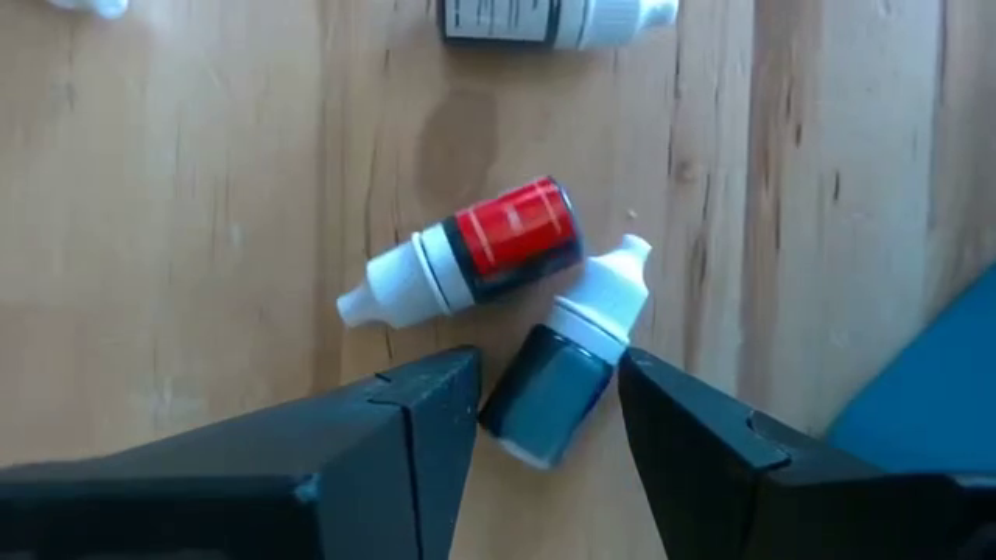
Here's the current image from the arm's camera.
(1) Tell me the gap between the fingertips and the dark bottle at column 568, row 369.
Solution: Approx. 1.7 centimeters.
